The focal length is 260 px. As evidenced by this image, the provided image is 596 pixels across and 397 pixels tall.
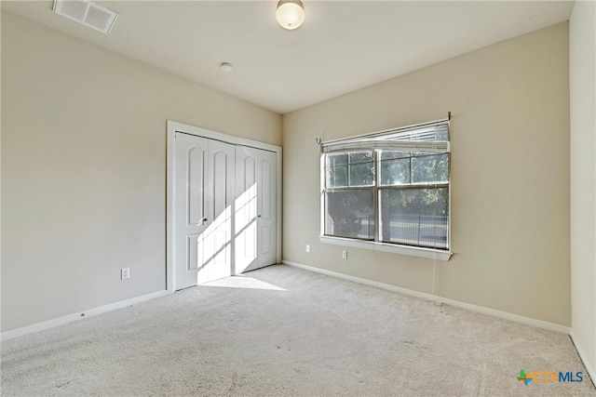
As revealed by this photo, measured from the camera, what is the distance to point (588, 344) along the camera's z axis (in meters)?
1.82

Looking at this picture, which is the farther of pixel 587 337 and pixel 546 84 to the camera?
pixel 546 84

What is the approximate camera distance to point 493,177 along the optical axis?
260 cm

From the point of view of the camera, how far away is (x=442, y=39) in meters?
2.52

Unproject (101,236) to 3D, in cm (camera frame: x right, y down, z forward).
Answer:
(-203, 39, 267)

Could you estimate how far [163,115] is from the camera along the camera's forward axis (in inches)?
124

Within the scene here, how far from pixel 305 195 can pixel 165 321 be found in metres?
2.60

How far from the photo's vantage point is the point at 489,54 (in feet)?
8.58

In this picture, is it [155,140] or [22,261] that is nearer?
[22,261]

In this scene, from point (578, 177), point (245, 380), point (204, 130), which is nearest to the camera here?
point (245, 380)

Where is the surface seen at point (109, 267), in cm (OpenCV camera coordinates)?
(-199, 73, 272)

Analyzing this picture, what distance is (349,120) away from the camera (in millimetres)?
3758

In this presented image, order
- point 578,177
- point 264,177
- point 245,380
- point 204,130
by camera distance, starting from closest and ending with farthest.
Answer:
1. point 245,380
2. point 578,177
3. point 204,130
4. point 264,177

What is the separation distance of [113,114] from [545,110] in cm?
422

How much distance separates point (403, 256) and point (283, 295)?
1.57 meters

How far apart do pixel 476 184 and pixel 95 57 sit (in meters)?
4.14

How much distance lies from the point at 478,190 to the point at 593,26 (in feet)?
4.73

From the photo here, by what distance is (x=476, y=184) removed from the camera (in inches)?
106

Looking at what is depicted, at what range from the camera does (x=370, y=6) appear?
6.81 feet

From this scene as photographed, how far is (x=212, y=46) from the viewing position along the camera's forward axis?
266cm

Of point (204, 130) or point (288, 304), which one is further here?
point (204, 130)

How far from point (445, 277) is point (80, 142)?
13.4 ft

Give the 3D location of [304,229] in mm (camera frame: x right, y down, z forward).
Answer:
(102, 516, 4340)
